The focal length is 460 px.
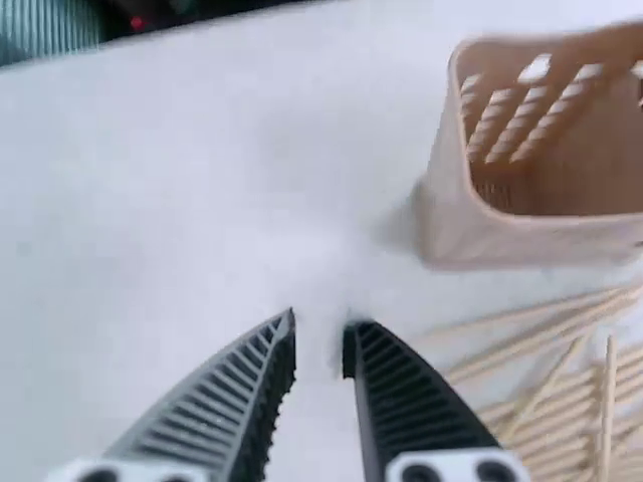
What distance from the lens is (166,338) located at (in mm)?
295

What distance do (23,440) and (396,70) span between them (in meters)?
0.344

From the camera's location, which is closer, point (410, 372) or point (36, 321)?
point (410, 372)

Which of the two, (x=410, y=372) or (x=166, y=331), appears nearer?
(x=410, y=372)

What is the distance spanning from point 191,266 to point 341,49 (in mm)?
177

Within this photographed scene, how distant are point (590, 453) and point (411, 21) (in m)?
0.294

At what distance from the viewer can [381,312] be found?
0.945ft

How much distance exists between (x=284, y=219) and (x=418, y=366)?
19.8 centimetres

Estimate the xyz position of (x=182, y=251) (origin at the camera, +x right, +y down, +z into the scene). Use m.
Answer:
(-0.085, 0.010, 0.300)

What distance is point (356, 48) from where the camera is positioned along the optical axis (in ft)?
1.018

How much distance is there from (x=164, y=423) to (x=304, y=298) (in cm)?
20.2

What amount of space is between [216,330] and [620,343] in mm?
245

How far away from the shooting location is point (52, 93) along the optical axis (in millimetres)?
317

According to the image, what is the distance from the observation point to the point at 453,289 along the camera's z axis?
0.286m

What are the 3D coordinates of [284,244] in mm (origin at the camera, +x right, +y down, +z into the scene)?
(-17, 5, 296)

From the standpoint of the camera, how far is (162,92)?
31.4 centimetres

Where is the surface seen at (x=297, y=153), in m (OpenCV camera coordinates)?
(-0.009, -0.055, 0.303)

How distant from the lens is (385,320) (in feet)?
0.943

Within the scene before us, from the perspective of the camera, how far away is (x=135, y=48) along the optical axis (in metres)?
0.319

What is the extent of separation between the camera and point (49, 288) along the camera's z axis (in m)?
0.302
